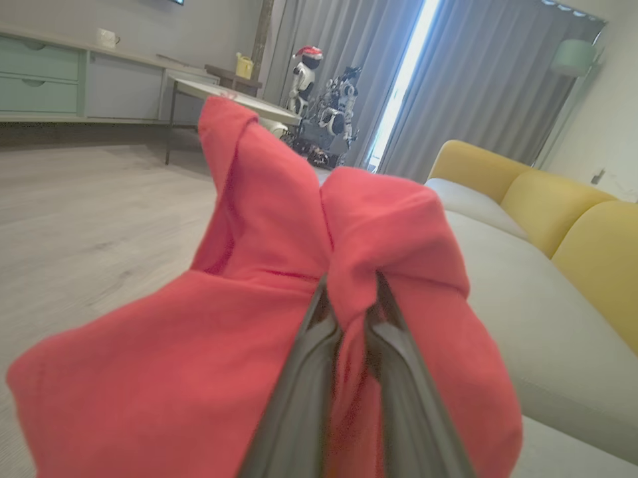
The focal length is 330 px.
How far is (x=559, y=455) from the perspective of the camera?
0.315 m

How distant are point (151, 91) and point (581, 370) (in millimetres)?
2417

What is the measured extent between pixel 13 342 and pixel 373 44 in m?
3.658

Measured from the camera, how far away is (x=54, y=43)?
1.463 metres

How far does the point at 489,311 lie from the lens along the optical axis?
617mm

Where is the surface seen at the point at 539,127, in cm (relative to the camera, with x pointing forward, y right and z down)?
(303.1, 219.1, -112.2)

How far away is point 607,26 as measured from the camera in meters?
2.595

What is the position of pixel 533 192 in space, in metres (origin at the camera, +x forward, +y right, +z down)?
(1.893, 1.334, -0.295)

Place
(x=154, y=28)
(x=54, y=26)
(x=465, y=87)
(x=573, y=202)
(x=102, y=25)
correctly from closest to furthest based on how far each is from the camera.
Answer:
(x=573, y=202) → (x=54, y=26) → (x=102, y=25) → (x=154, y=28) → (x=465, y=87)

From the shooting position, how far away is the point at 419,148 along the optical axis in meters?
3.465

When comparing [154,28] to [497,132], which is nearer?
[154,28]

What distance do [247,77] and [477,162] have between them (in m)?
2.029

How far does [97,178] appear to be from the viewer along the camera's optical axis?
1518 millimetres

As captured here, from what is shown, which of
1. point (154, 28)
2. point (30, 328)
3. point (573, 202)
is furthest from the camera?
point (154, 28)

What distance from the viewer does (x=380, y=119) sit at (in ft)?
11.542

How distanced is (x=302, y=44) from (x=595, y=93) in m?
2.803

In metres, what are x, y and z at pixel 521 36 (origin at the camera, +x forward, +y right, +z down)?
(2.912, 1.913, -1.931)

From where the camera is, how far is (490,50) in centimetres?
301.9

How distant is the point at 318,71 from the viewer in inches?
139.87

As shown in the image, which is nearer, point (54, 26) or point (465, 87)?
point (54, 26)

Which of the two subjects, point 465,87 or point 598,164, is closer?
point 598,164

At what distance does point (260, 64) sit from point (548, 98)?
2.792 metres

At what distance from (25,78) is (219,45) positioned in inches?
68.70
